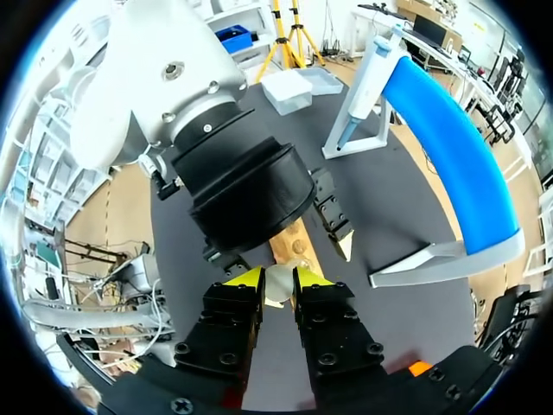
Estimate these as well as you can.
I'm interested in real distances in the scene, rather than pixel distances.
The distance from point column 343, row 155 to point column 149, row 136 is 37.5 cm.
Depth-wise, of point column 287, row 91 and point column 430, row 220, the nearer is point column 430, row 220.
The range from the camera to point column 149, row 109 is 8.6 cm.
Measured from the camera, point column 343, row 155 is 38.5 cm away.
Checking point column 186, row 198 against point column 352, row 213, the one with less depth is point column 352, row 213.
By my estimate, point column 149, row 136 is 10.0 cm from the camera.
